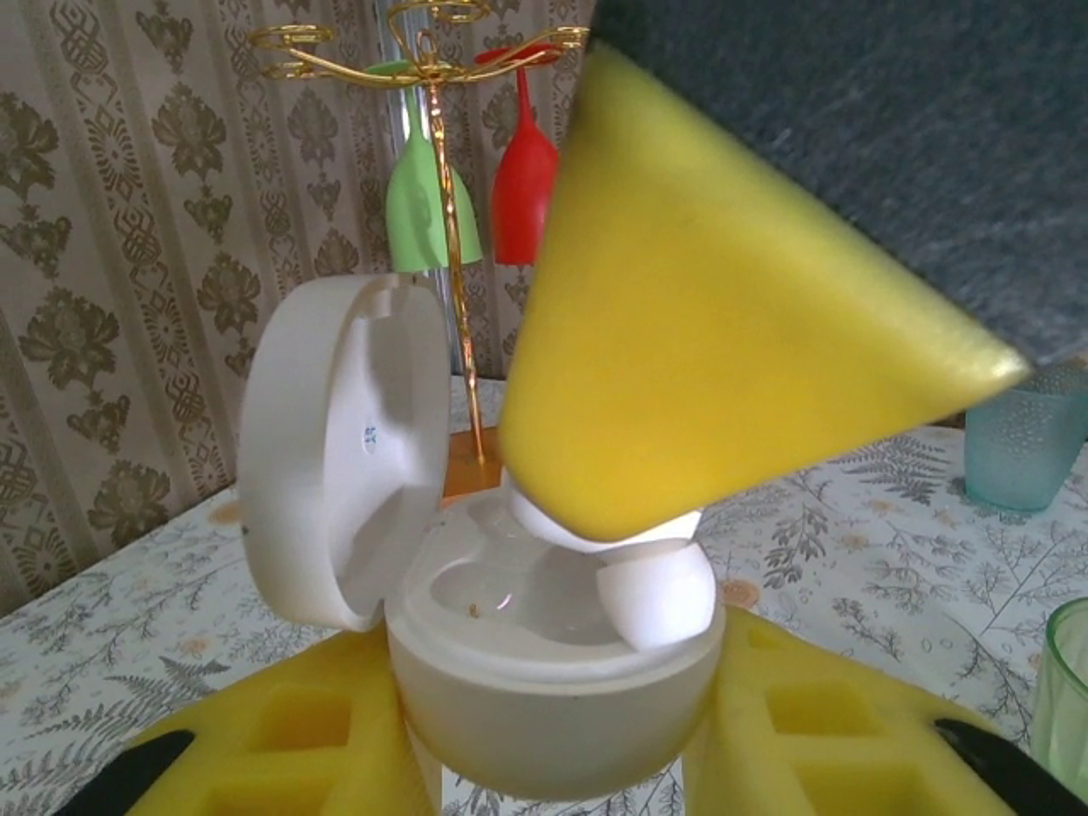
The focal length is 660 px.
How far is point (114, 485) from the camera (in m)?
0.513
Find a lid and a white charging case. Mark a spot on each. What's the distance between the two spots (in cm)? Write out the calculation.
Lid: pixel (371, 417), depth ≈ 8.3 cm
White charging case: pixel (527, 692), depth ≈ 6.0 cm
Offset in the image plane ≈ 3.2 cm
Depth offset = 8.3 - 6.0 = 2.3 cm
Total distance = √(offset in the image plane² + depth offset²) = √(3.2² + 2.3²) = 3.9 cm
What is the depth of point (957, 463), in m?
0.548
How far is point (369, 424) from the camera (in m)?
0.082
